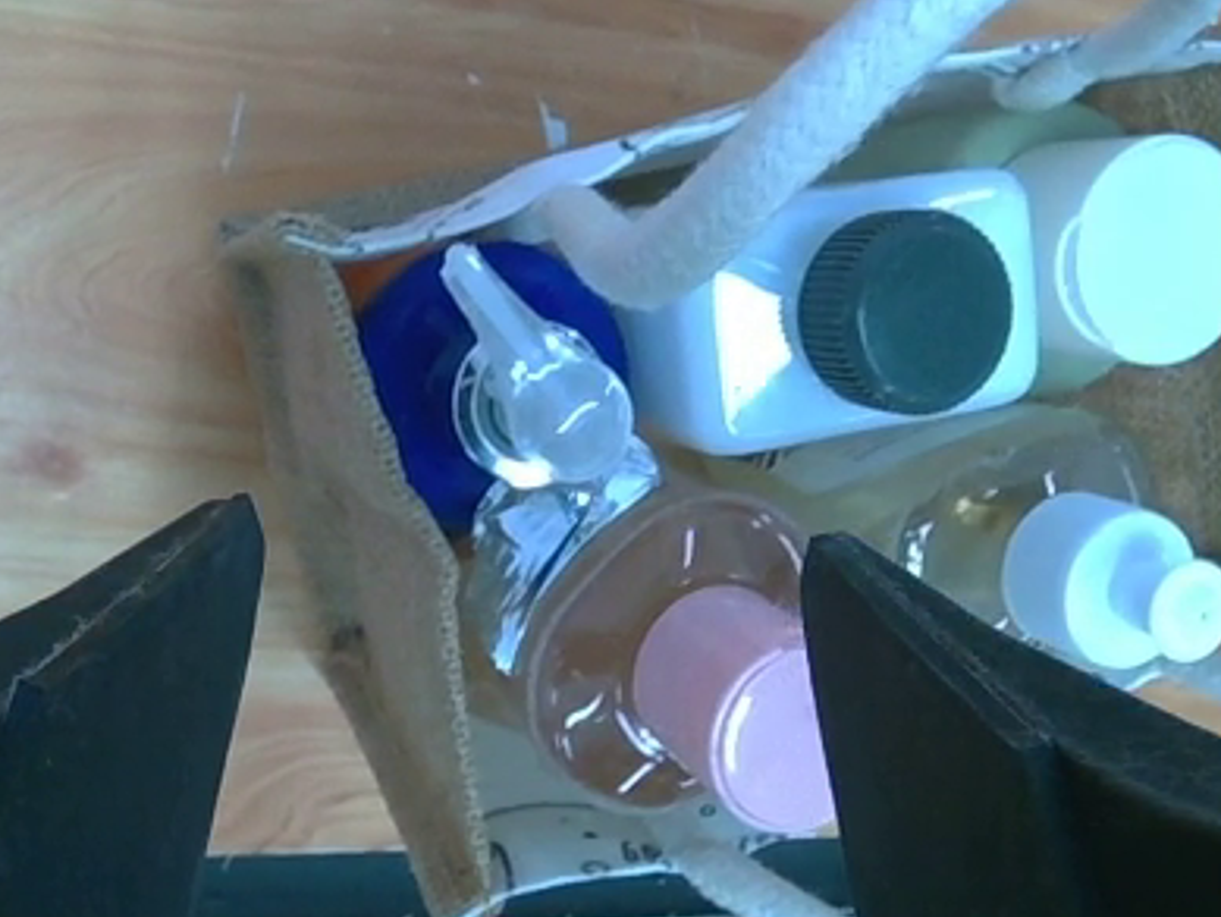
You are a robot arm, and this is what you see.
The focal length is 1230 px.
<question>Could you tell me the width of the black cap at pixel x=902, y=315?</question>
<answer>About 3.7 cm, judging by the image.</answer>
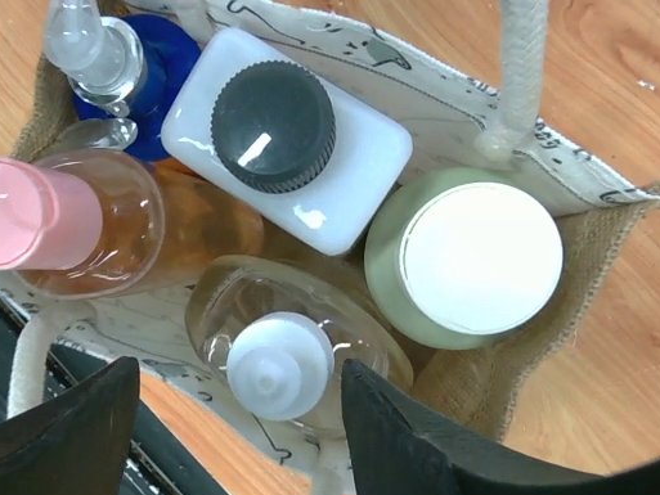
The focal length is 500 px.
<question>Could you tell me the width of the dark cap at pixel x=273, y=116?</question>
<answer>About 3.4 cm, judging by the image.</answer>
